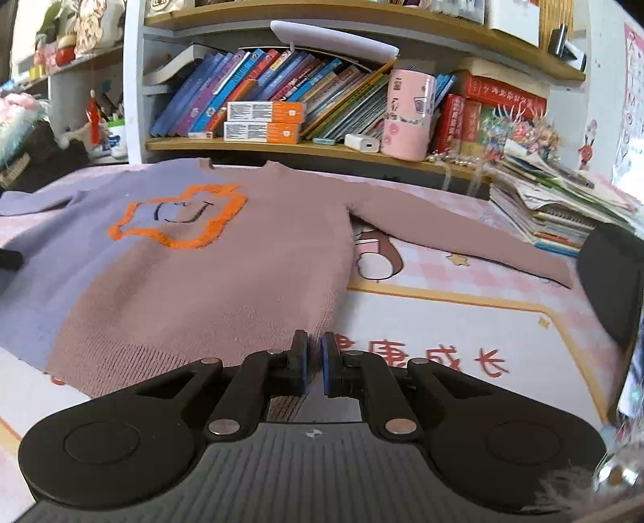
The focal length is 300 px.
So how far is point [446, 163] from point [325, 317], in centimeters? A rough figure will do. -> about 47 centimeters
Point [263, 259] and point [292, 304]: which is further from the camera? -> point [263, 259]
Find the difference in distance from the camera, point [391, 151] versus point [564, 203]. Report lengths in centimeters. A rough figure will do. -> about 21 centimeters
